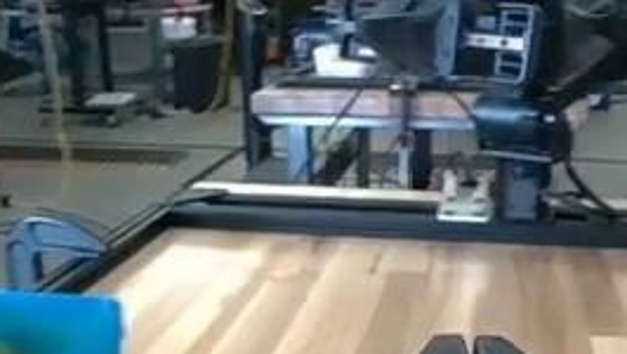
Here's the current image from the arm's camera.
The range from the camera to the point at (385,298) is 61.6 cm.
Seen from the camera, the point at (512,244) lies at a depth of 73.5 cm.
Of the point at (533,93) and the point at (203,36), the camera is closer to the point at (533,93).
The point at (229,145) is at a depth of 489.4 cm.
From the lens, the point at (524,95) is about 70.1 cm away.
From the point at (385,298) to the point at (229,145) it is 432.4 cm.
Measured point to point, the point at (512,244) and the point at (564,213) are 7.3 cm apart.
The camera sees the point at (564,213) at a depth of 76.2 cm.
